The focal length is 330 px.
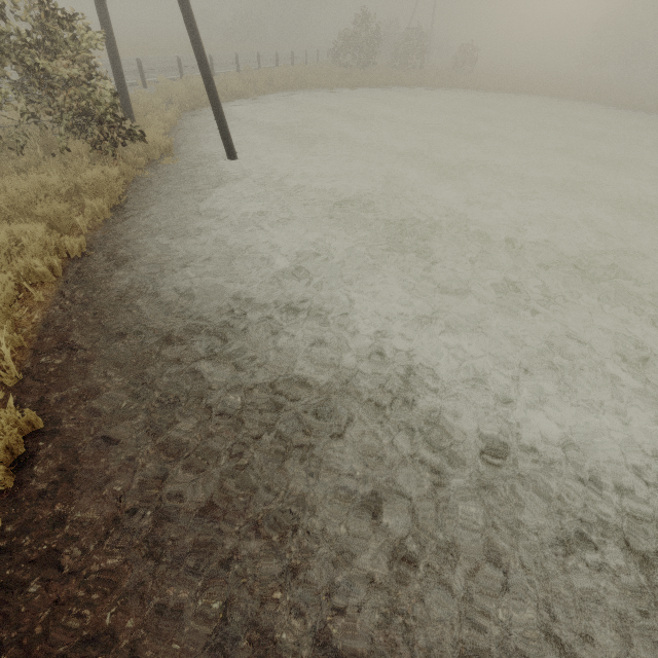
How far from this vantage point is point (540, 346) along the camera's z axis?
477cm

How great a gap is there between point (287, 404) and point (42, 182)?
6.08 metres

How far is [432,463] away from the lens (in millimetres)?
3270

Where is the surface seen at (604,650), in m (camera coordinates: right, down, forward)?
(1.96, 2.29, 2.35)

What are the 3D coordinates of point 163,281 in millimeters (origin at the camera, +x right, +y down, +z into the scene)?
(-2506, -726, 4996)

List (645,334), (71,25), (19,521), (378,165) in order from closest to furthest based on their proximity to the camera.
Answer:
(19,521) < (645,334) < (71,25) < (378,165)

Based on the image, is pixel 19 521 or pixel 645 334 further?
pixel 645 334

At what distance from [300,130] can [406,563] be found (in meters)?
14.1

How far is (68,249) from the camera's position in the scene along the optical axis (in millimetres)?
5102

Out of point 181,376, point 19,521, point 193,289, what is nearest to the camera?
point 19,521

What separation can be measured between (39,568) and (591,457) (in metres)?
5.03

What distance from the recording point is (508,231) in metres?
7.68

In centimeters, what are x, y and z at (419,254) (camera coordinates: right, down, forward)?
(179, -146, 646)

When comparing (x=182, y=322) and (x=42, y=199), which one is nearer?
(x=182, y=322)

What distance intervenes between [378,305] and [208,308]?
252 centimetres

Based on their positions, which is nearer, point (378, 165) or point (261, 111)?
point (378, 165)

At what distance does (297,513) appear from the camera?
9.20 feet

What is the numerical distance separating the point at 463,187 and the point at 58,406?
10465 millimetres

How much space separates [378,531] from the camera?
109 inches

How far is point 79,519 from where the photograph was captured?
261 cm

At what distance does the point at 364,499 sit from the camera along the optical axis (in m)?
2.95

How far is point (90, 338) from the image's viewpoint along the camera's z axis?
4008 mm

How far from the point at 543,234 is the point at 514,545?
286 inches
